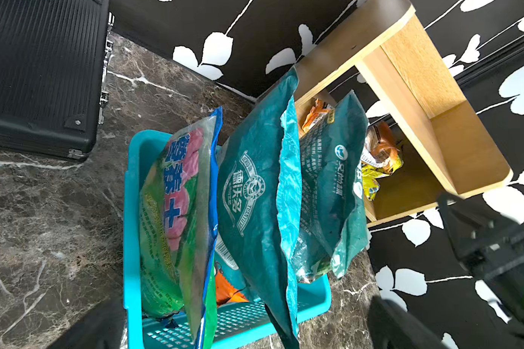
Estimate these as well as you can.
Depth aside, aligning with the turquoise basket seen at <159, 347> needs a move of 4in left and 8in down.
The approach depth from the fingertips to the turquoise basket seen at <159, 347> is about 4in.
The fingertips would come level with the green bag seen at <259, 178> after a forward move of 4in.
